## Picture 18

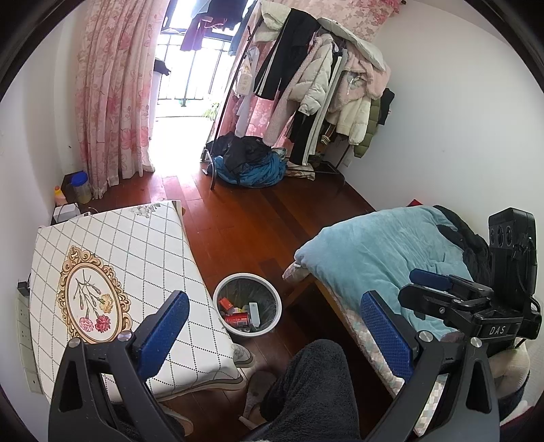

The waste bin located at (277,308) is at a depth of 0.72 metres.
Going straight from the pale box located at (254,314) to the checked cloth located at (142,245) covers 0.50 metres.
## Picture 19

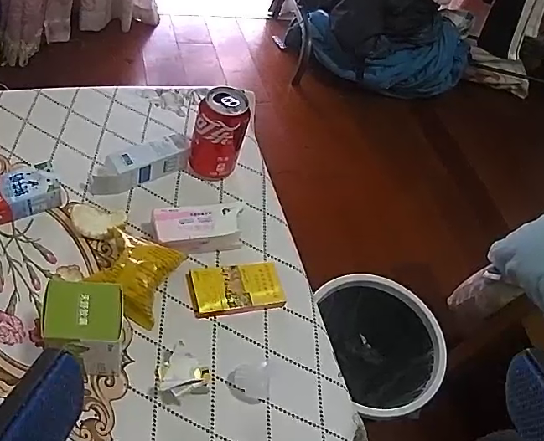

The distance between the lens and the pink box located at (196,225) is 0.57 metres.
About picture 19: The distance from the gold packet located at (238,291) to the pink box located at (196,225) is 0.09 metres.
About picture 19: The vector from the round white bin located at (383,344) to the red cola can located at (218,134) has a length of 0.52 metres.
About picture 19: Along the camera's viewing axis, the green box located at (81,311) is 0.42 metres out.
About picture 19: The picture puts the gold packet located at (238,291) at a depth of 0.56 metres.
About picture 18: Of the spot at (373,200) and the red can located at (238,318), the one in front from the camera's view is the red can located at (238,318).
